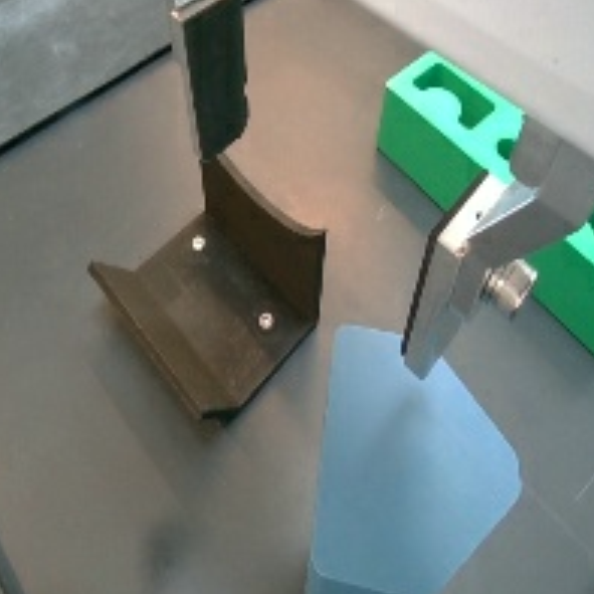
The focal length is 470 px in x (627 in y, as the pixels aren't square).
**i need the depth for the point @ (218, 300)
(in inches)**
13.5

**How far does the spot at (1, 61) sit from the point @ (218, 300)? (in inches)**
10.4

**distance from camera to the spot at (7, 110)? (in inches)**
16.2

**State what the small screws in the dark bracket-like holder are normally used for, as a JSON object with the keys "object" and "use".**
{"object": "screws", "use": "fastening parts in place"}

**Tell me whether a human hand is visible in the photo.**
No, there isn't one.

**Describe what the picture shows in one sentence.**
A gripper's two metal fingers with dark pads hang over a grey surface holding a dark cradle-shaped holder fixed with two screws, a blue angular block and a green piece with cut-out recesses.

